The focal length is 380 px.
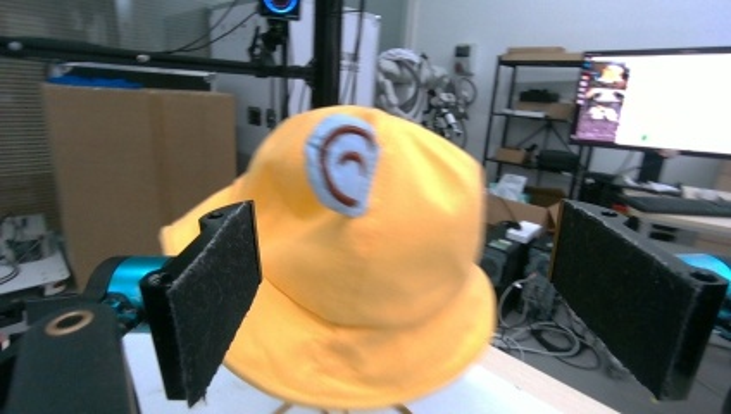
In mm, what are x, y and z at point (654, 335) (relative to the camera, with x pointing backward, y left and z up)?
(-69, -54, -24)

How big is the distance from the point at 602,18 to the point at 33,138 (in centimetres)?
350.6

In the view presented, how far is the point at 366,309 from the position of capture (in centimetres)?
18.1

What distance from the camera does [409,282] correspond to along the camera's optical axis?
0.185 metres

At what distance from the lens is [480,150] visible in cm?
328.8

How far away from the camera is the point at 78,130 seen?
55.45 inches

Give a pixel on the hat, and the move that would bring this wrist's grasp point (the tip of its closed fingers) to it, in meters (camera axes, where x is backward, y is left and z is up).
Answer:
[362, 276], offset (-0.065, 0.010, -0.024)

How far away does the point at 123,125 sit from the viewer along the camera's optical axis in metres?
1.493

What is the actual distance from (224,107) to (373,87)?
3.308 ft

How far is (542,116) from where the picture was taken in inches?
107.68

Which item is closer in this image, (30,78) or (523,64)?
(30,78)

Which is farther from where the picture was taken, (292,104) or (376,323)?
(292,104)

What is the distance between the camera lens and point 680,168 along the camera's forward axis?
87.07 inches

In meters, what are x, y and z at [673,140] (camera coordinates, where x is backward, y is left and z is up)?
(-1.352, -1.124, 0.245)

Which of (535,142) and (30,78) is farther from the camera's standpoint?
(535,142)

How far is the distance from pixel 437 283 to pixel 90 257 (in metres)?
1.805

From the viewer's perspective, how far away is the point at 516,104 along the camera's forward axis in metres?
3.075

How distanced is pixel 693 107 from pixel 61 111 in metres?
2.272
